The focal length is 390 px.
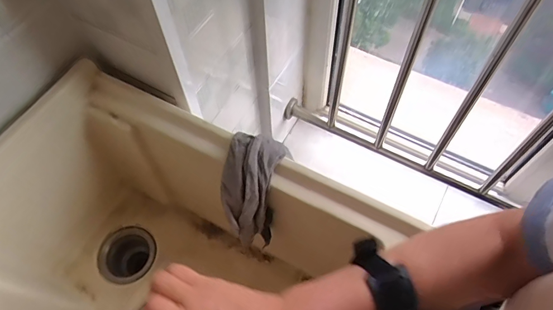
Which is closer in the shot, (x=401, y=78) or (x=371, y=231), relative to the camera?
(x=371, y=231)

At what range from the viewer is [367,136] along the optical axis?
3.396 feet

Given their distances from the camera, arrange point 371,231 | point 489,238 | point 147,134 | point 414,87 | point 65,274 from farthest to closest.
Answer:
point 414,87
point 65,274
point 147,134
point 371,231
point 489,238

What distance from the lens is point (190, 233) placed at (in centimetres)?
80.5

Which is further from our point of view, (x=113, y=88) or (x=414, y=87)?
(x=414, y=87)

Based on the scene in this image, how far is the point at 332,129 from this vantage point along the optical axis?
103.9 centimetres

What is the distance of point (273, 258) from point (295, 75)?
49.4 cm

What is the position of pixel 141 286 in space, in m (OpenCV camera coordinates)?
(-0.255, 0.249, 0.744)

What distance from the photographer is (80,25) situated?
612 millimetres

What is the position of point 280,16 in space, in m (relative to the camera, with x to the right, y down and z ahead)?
(0.009, -0.304, 0.864)

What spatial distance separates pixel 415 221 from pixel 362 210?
67 millimetres

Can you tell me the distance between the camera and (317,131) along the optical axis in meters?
1.103

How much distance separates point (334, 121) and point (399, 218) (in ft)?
1.780

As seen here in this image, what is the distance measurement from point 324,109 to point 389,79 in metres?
0.266

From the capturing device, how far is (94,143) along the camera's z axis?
0.692m

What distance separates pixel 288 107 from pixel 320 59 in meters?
0.153

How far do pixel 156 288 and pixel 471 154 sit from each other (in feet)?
4.589

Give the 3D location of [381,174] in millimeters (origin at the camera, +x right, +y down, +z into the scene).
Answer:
(284, 53, 1064)

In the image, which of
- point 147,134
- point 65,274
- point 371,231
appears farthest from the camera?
point 65,274

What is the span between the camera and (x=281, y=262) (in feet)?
2.477

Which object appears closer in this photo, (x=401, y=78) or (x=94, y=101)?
(x=94, y=101)

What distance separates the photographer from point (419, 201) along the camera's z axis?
1051 mm

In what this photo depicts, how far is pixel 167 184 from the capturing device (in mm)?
774
